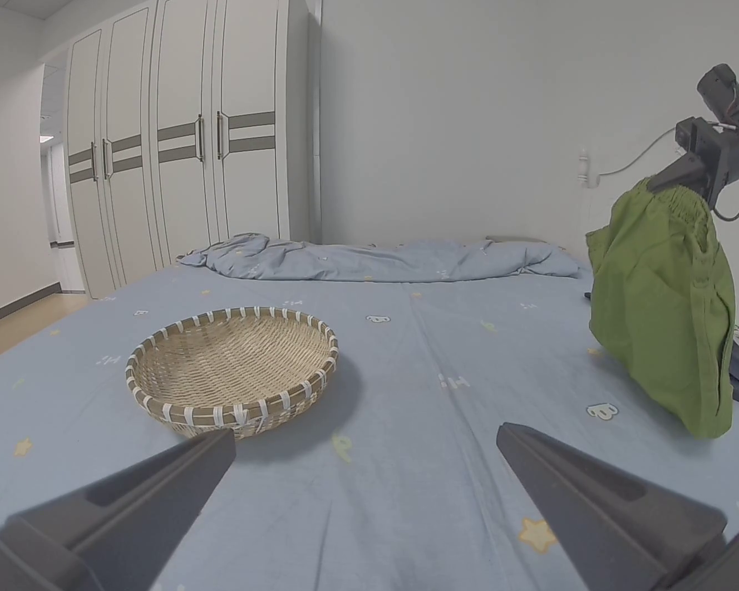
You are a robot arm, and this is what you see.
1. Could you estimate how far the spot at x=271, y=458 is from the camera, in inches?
About 10.9 in.
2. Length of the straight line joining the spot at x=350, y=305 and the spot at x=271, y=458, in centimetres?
About 44.7 cm.
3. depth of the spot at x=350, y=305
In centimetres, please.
About 69.3 cm.
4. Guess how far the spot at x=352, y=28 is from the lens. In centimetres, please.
About 142.2 cm.
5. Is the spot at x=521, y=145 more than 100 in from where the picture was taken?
Nope.
